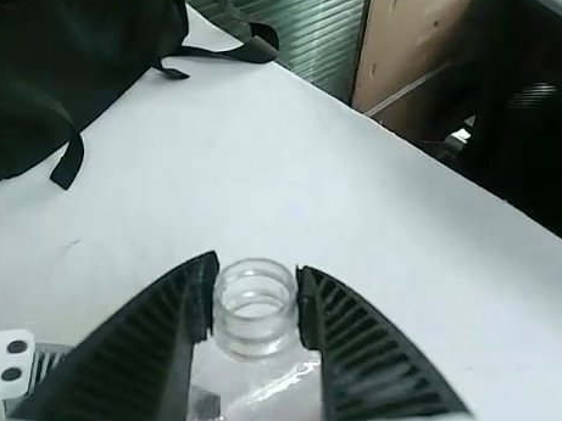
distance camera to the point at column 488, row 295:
0.467 m.
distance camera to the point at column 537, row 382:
0.416 m.
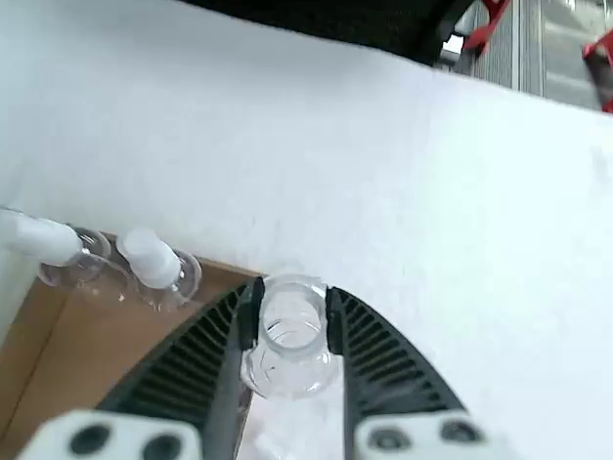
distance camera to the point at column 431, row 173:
0.420 m.
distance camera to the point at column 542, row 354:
0.365 m.
